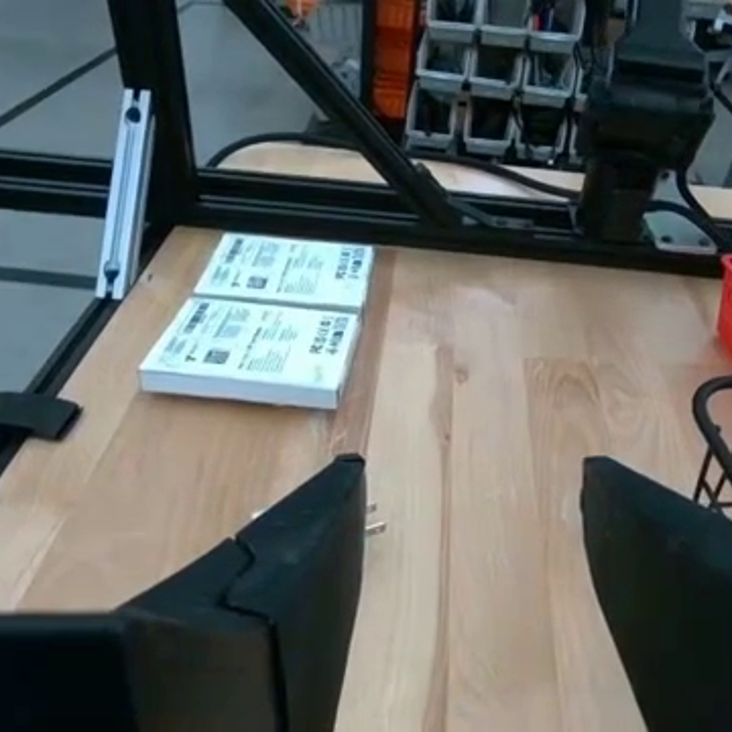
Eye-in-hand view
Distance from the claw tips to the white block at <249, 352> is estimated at 0.30 metres.
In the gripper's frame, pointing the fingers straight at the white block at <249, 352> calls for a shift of 0.10 metres left and 0.07 metres down.
